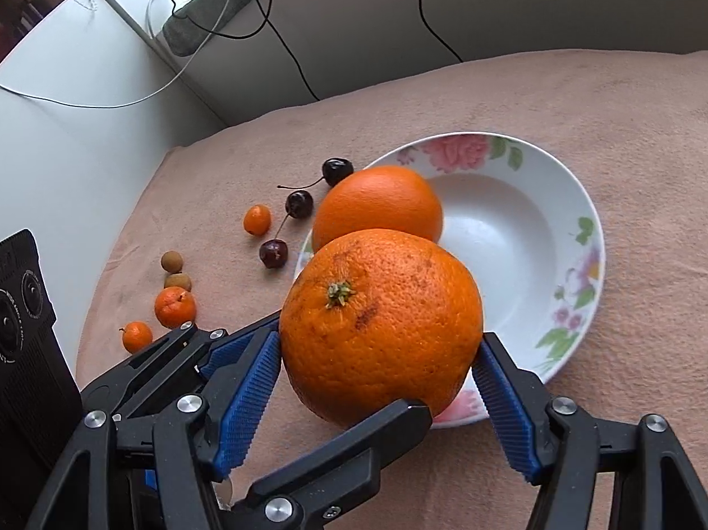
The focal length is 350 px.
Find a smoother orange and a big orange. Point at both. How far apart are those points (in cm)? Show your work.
Smoother orange: at (392, 198), depth ~ 17.3 cm
Big orange: at (380, 322), depth ~ 9.4 cm
Gap in the image plane ~ 4.7 cm
Depth gap = 17.3 - 9.4 = 7.9 cm
Straight-line distance = sqrt(gap in the image plane**2 + depth gap**2) = sqrt(4.7**2 + 7.9**2) = 9.2 cm
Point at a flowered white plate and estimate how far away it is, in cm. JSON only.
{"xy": [520, 221], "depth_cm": 19.0}
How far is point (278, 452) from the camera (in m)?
0.191
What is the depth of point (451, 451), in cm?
15.2
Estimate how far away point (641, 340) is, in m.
0.133
